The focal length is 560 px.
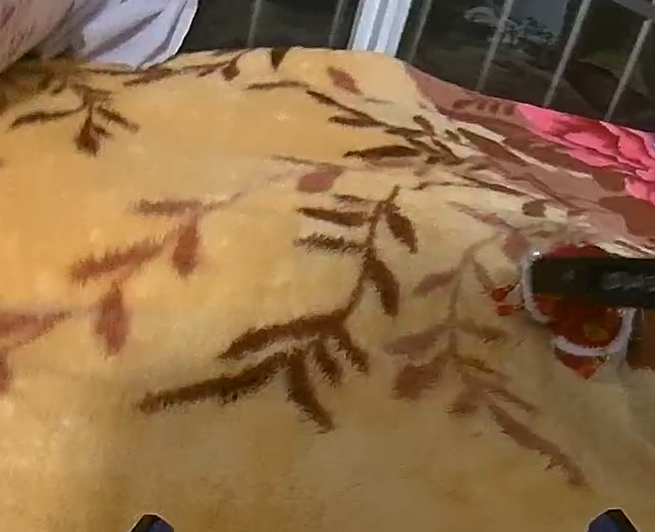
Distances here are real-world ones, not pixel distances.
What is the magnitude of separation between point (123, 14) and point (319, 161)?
0.31m

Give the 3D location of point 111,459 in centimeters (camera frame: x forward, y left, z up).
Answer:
(15.2, 6.6, -5.5)

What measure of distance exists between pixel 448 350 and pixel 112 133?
289 millimetres

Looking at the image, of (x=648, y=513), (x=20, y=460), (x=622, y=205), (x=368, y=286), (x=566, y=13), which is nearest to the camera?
(x=20, y=460)

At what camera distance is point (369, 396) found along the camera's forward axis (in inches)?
8.52

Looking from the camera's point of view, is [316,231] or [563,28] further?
[563,28]

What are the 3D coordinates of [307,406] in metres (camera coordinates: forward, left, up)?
(0.202, 0.008, -0.052)

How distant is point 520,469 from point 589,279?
7.9 centimetres

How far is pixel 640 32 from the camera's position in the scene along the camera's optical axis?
2.313 ft

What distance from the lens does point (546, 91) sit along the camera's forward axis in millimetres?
771

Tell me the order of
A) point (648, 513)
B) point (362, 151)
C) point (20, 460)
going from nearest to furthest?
point (20, 460) < point (648, 513) < point (362, 151)

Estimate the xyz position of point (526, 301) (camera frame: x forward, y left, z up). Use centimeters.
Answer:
(28.8, -10.7, -1.7)

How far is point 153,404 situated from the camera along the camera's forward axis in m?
0.18

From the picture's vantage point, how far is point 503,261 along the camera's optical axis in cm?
33.8

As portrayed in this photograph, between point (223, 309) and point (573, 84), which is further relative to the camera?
point (573, 84)

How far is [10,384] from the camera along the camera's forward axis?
17.1 centimetres

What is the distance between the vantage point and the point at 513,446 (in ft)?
0.66

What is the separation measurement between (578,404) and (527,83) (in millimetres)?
646

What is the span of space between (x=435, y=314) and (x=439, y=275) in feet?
0.11

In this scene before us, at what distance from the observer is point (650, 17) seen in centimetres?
69.1

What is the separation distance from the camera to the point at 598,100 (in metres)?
0.77

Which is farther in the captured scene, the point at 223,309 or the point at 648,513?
the point at 223,309

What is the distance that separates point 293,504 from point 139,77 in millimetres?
458
